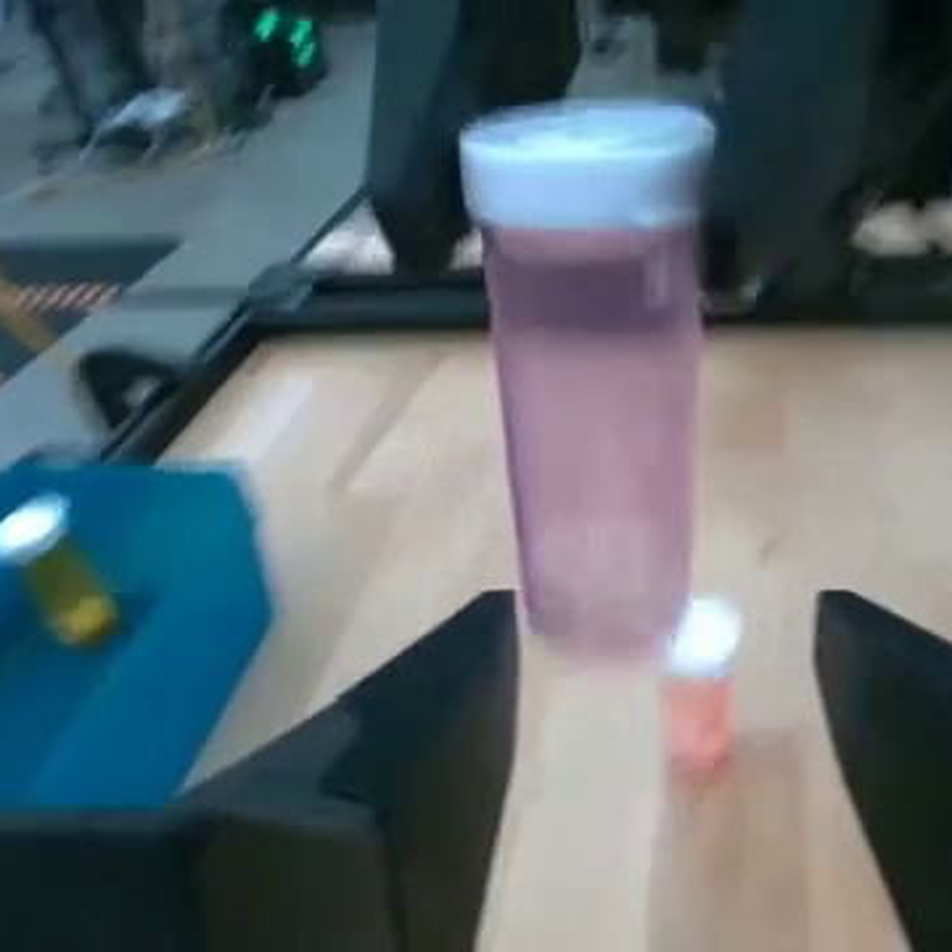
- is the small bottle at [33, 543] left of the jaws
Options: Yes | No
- Yes
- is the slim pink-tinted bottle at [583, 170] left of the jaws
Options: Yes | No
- Yes
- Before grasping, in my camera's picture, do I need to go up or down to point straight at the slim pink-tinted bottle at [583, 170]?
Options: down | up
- up
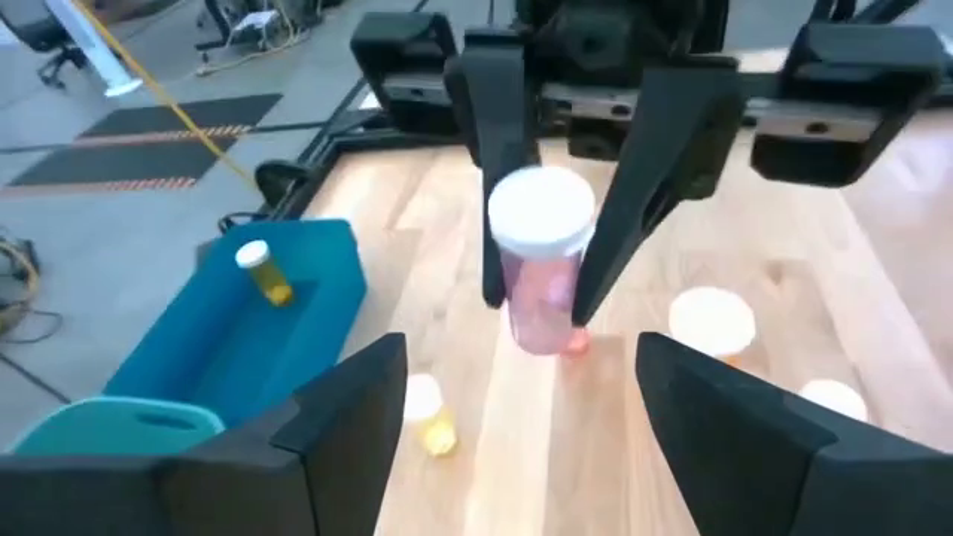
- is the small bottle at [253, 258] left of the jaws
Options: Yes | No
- Yes
